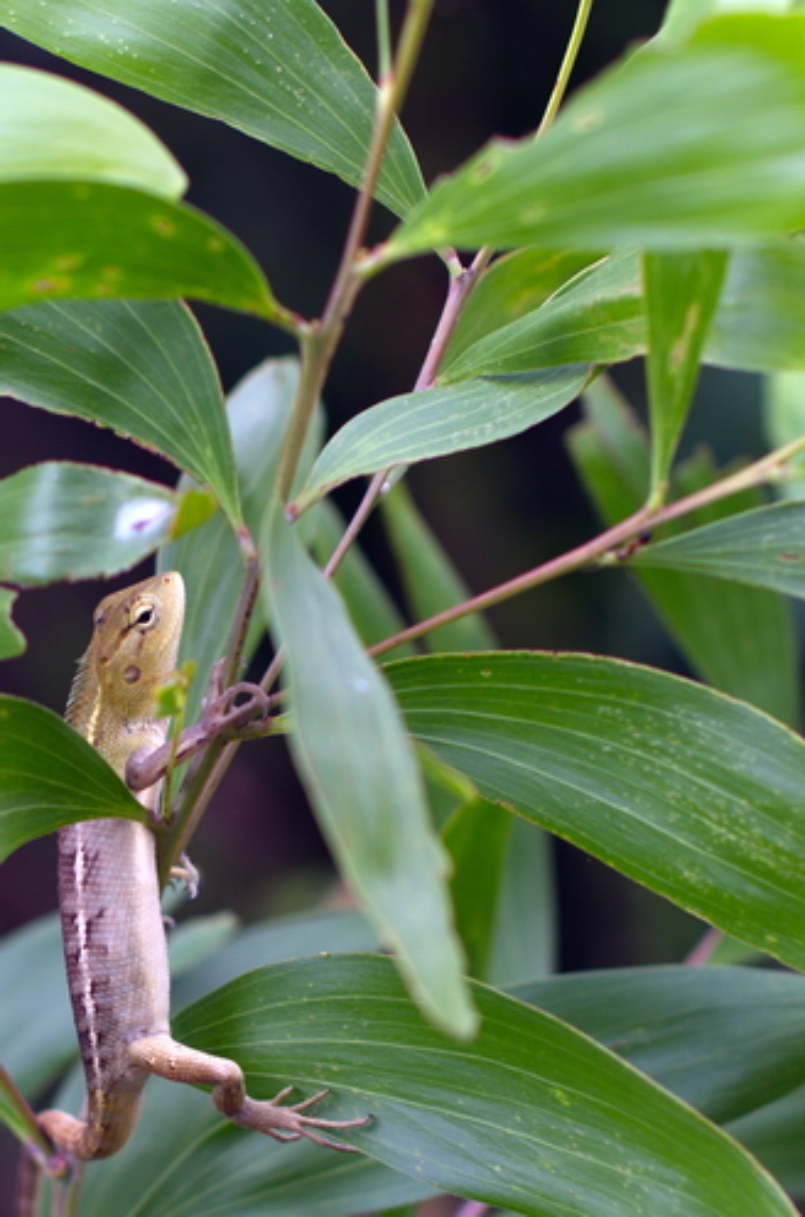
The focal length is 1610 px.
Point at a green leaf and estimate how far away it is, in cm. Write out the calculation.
Pixel: (364, 779)
Edge pixels: (271, 518), (457, 1034)
Apparent span = √((457 - 271)² + (1034 - 518)²) = 548 px
True span ≈ 8.0 cm
Depth = focal length · true span / apparent span = 1610 · 8.0 / 548 = 23.5 cm
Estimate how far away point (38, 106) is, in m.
0.246
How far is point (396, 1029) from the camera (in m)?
0.310
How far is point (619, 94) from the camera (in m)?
0.233
